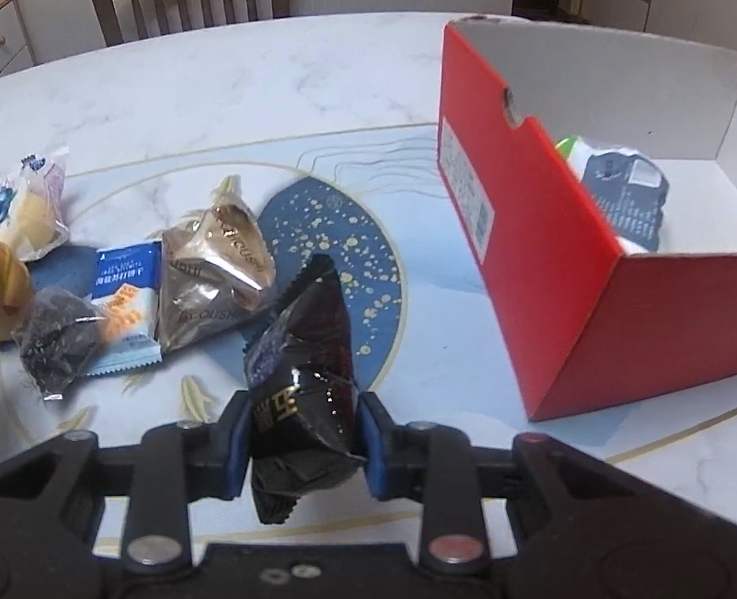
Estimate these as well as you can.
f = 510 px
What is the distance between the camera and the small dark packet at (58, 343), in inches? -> 8.6 in
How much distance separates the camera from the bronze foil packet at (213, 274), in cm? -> 23.1 cm
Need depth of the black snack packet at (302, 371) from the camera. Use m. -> 0.131 m
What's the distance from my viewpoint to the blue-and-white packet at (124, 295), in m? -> 0.255 m
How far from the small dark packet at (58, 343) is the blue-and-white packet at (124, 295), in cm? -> 4.8 cm
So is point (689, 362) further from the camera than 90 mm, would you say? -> Yes
